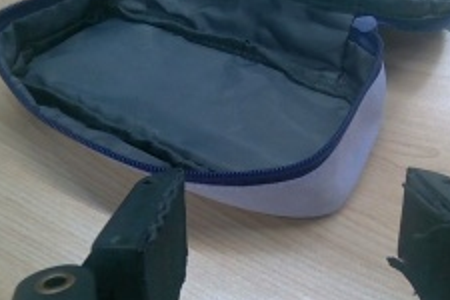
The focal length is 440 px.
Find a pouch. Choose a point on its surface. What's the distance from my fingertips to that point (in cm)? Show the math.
Where the fingertips would meet: at (291, 209), depth ≈ 11.2 cm
Pouch: at (197, 63), depth ≈ 26.5 cm
Ahead = object depth − fingertip depth = 26.5 − 11.2 = 15.3 cm
Right of the fingertips ≈ -4.5 cm
Down from the fingertips ≈ -7.8 cm
Straight-line distance = √(ahead² + right² + down²) = √(15.3² + (-4.5)² + (-7.8)²) = 17.8 cm
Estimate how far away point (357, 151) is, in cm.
20.0
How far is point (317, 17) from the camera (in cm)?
24.8
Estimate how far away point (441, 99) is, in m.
0.248
